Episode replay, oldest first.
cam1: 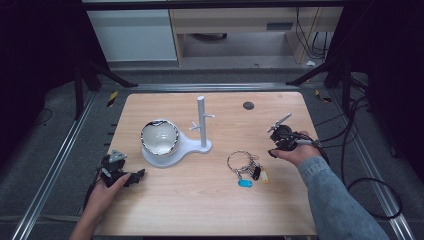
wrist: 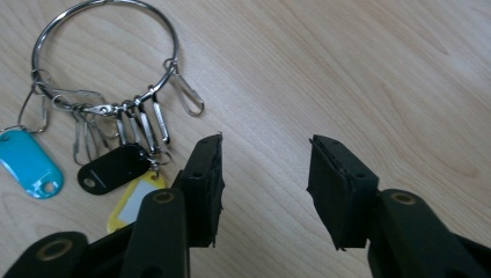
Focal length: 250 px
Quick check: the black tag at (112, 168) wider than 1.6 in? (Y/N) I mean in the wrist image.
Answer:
N
